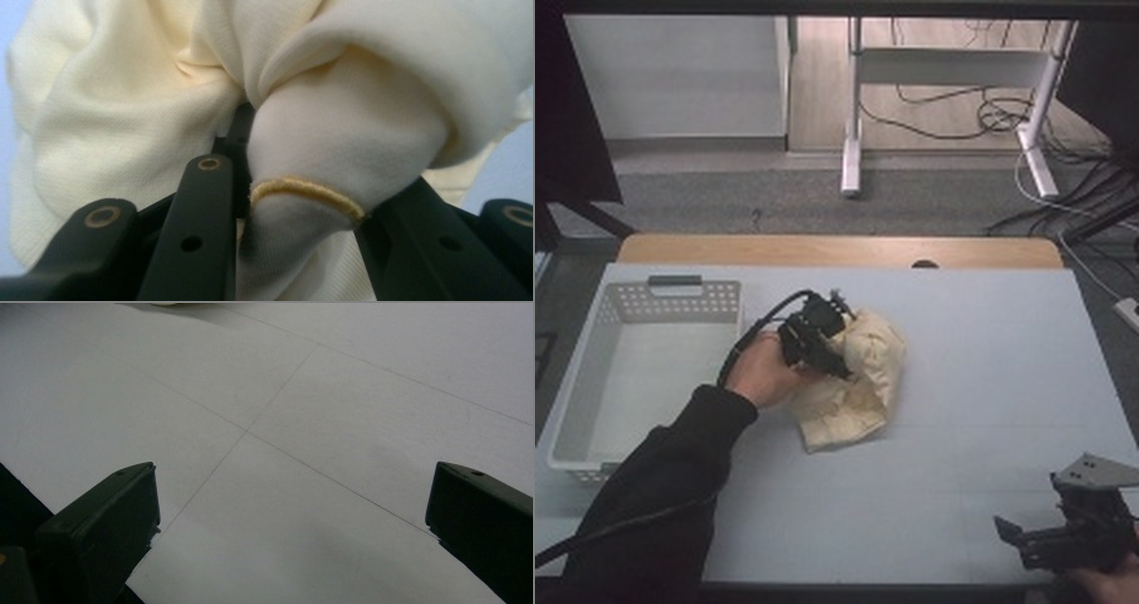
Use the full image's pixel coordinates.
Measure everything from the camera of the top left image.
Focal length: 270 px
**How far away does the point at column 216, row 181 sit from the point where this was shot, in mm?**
Around 73 mm

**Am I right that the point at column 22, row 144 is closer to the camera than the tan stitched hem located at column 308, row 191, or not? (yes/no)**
No

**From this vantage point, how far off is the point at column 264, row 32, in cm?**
Around 7.8 cm

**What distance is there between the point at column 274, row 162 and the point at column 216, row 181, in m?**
Around 0.016 m

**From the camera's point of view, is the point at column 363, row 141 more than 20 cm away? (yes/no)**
No

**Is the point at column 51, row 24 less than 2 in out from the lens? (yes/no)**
No

